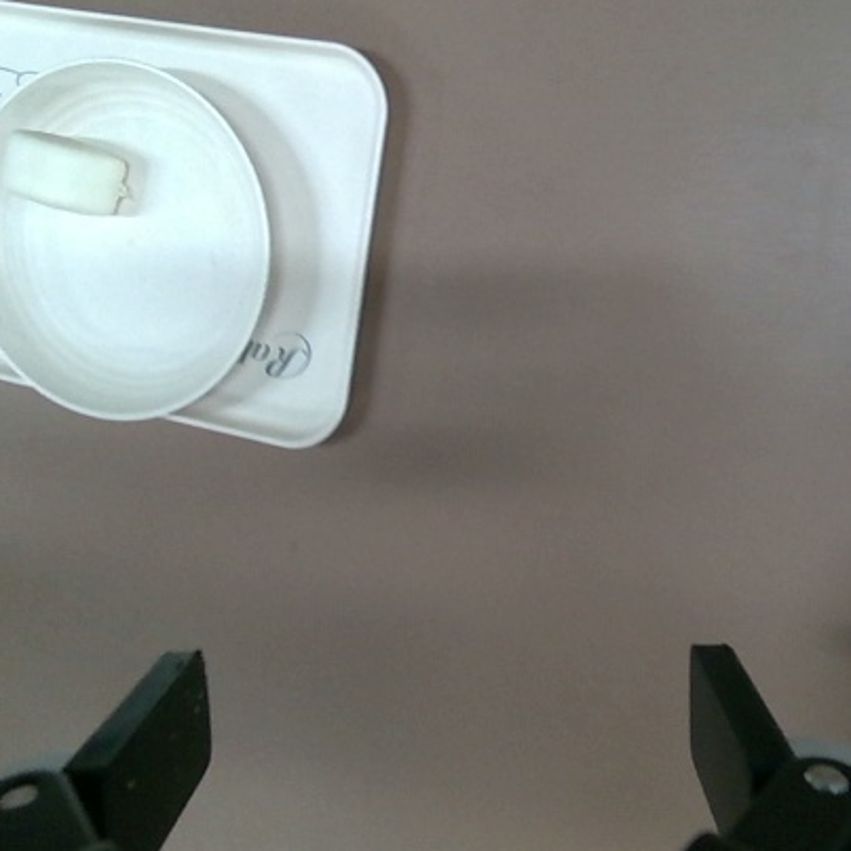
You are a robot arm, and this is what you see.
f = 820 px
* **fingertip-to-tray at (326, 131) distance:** 343 millimeters.
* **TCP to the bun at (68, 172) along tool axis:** 312 millimeters.
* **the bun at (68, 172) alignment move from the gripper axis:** 231 millimeters to the left, 133 millimeters up.
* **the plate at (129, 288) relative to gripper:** 206 millimeters to the left, 67 millimeters up, 328 millimeters forward.
